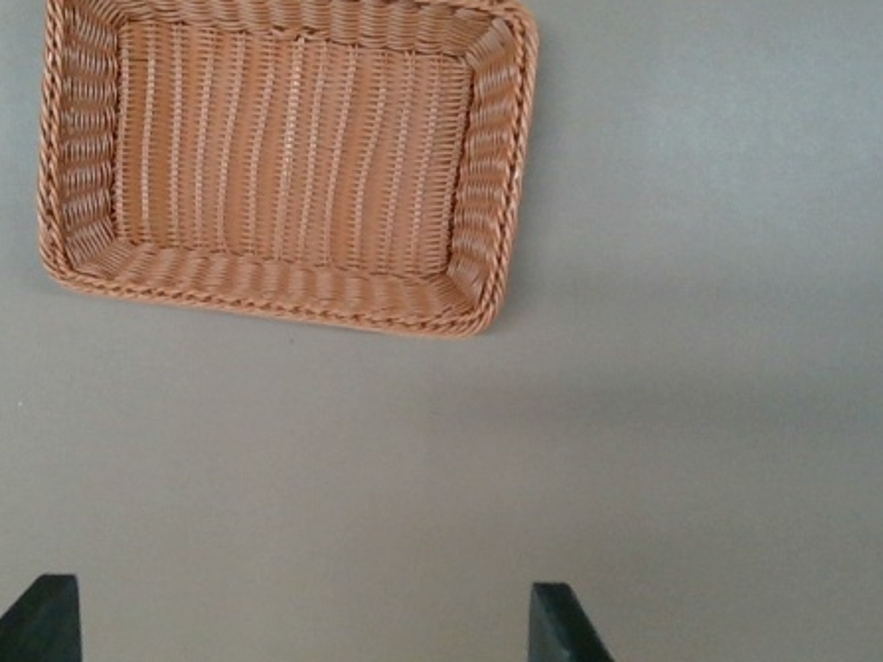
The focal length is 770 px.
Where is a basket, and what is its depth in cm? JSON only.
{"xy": [279, 139], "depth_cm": 60.6}
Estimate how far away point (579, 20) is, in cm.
59.0
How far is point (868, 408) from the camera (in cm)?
64.8
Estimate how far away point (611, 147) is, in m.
0.61
